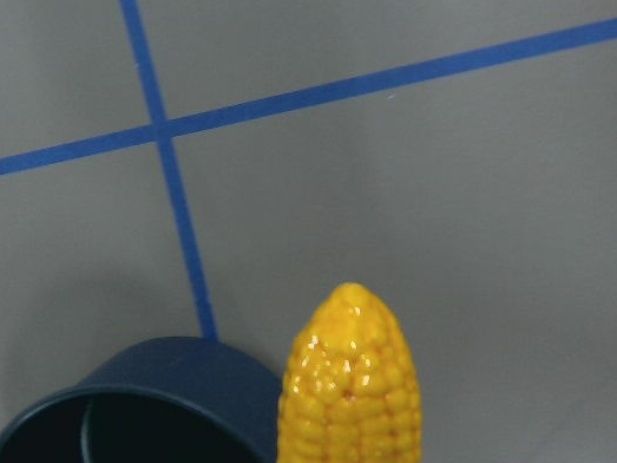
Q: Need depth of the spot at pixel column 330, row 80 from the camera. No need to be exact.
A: I'd estimate 12in.
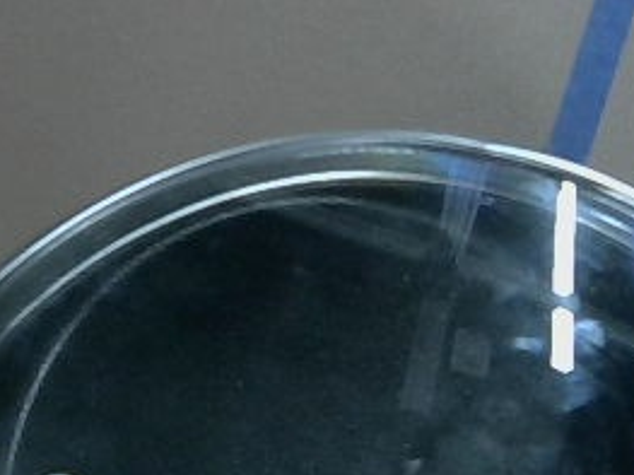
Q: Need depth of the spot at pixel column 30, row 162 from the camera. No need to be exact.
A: I'd estimate 10in.
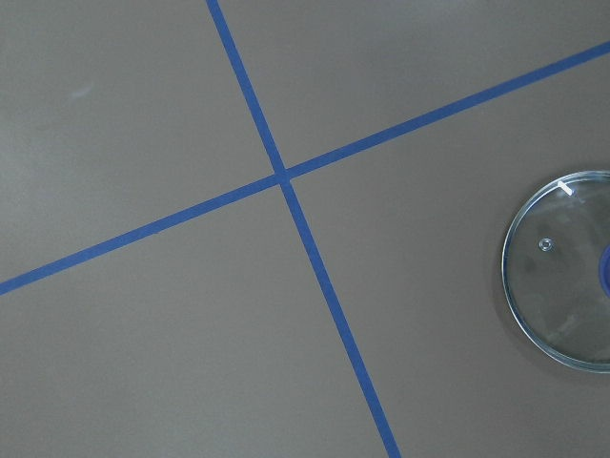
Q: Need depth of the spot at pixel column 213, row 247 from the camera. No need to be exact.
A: I'd estimate 15in.
